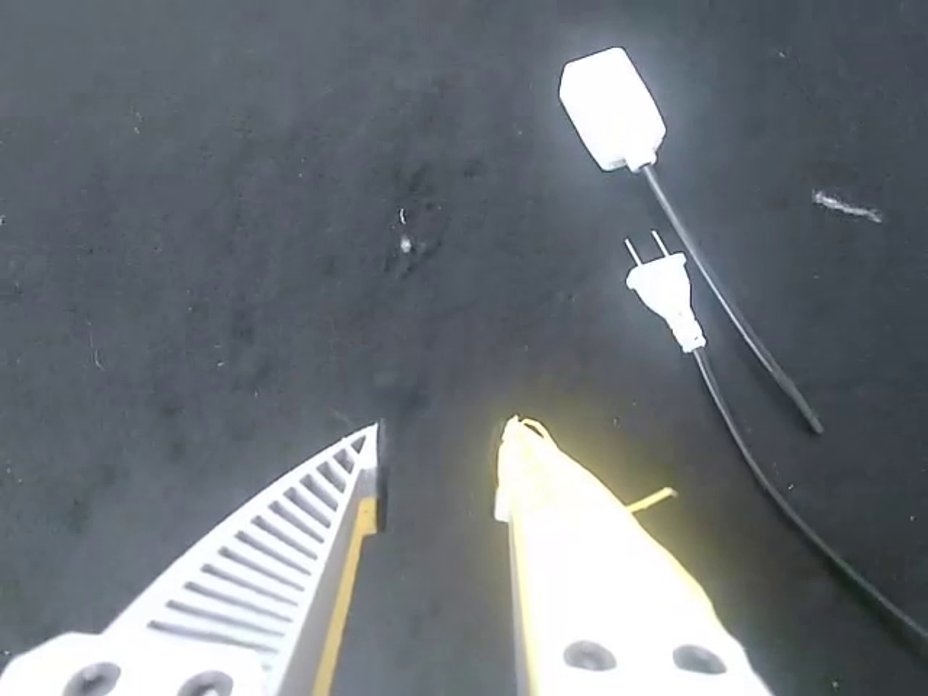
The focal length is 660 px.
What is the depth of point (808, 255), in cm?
26.7
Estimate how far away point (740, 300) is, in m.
0.262
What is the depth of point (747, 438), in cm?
24.6
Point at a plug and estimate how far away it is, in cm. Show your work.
Location: (659, 289)
Endpoints: (640, 299), (691, 287)
Size in the image = √((691 − 640)² + (299 − 287)²) = 52 px
Physical size ≈ 2.1 cm
Distance = focal length × physical size ÷ size in the image = 660 × 2.1 ÷ 52 = 26.7 cm
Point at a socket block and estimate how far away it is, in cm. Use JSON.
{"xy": [612, 109], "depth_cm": 28.0}
